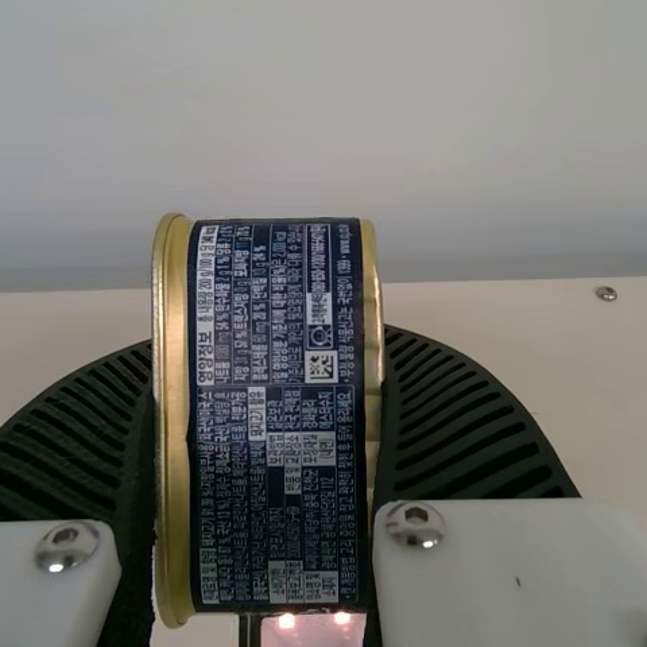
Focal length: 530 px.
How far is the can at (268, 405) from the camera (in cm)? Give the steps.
Real size ≈ 7.7 cm
Opposite edges: (268, 220), (268, 615)
Size in the image = 615 − 220 = 395 px
Distance = focal length × real size / size in the image = 530 × 7.7 / 395 = 10.3 cm
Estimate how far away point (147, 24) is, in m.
0.292
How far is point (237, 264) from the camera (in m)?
0.103
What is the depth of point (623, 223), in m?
0.400
